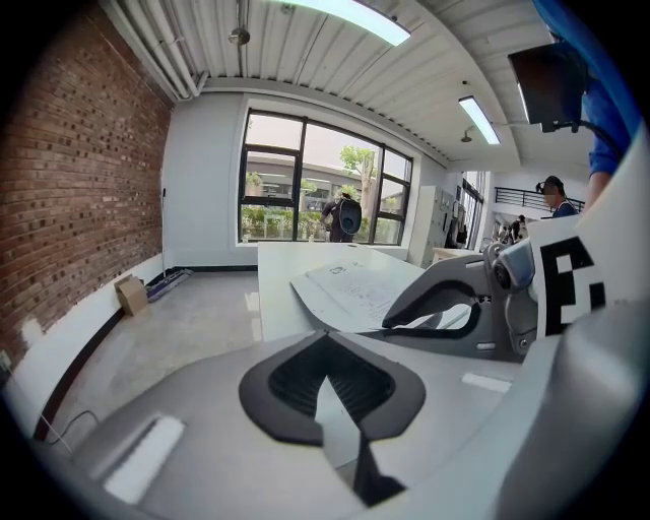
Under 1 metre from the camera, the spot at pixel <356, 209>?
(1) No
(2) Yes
(1) No
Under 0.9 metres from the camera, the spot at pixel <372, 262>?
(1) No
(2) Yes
(2) Yes
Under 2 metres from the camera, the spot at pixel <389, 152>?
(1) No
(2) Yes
(1) No
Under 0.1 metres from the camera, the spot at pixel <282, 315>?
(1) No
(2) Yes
(1) No
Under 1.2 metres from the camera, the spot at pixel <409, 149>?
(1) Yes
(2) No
(2) No
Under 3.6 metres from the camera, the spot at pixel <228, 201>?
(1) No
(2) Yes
(2) Yes
